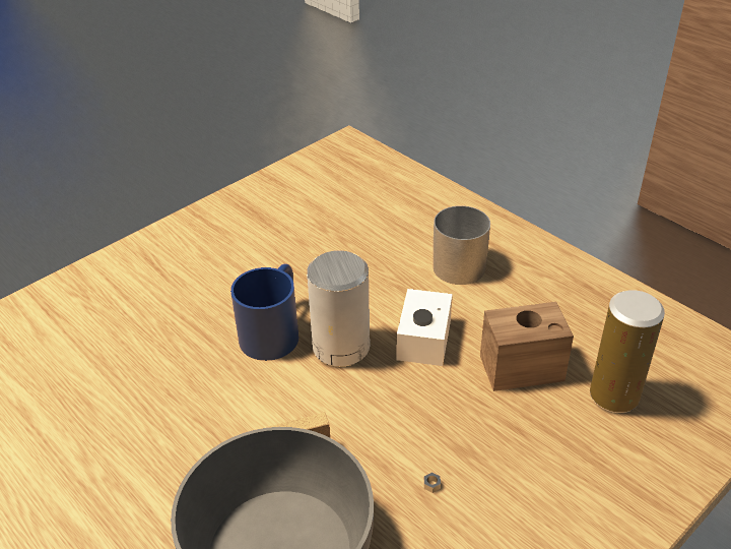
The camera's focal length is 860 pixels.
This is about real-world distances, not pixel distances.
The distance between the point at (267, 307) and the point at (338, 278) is 9 cm.
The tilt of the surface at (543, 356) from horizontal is 90 deg.
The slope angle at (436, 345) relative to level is 90 deg.
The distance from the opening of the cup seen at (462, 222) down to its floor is 7 cm.
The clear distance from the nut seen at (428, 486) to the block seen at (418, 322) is 15 cm.
